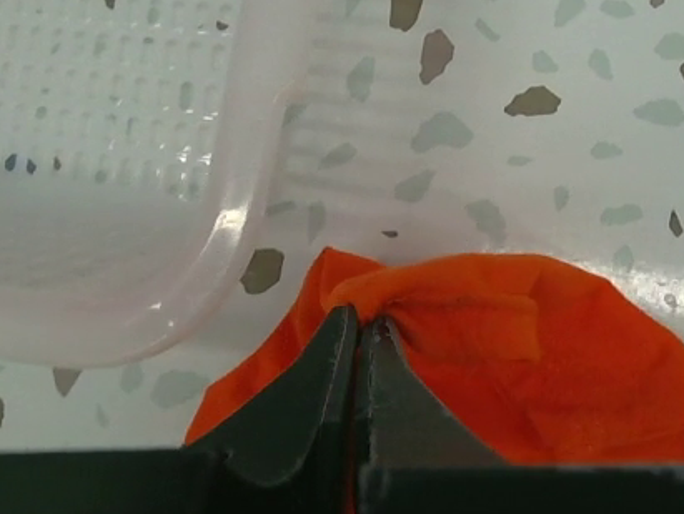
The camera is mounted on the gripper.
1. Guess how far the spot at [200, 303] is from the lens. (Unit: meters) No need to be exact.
0.14 m
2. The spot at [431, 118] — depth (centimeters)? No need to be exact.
23 cm
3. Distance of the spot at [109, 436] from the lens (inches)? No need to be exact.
10 in
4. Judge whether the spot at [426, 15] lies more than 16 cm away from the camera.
yes
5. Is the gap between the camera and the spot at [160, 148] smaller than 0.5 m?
yes
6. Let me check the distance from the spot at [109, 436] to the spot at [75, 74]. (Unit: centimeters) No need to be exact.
14 cm
